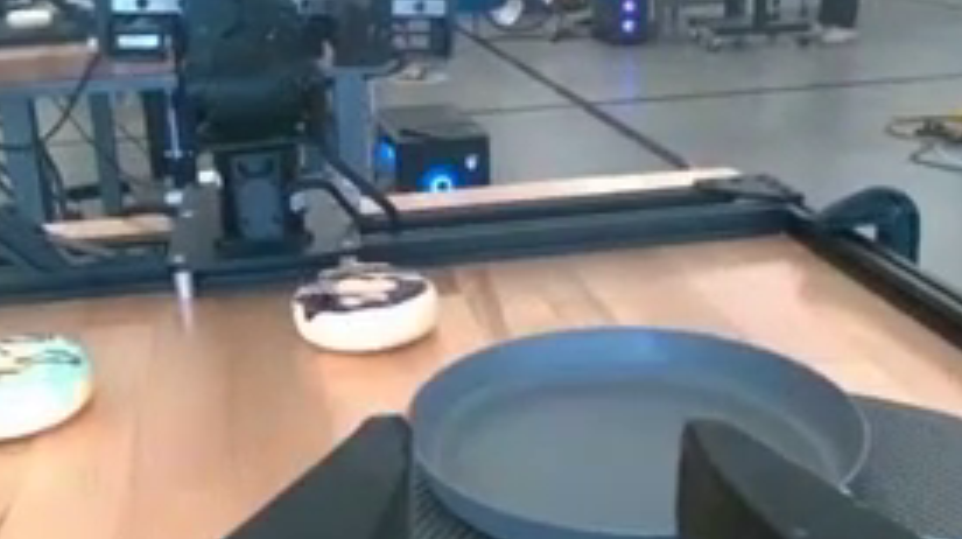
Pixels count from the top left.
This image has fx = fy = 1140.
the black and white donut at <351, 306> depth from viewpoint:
0.644 meters.
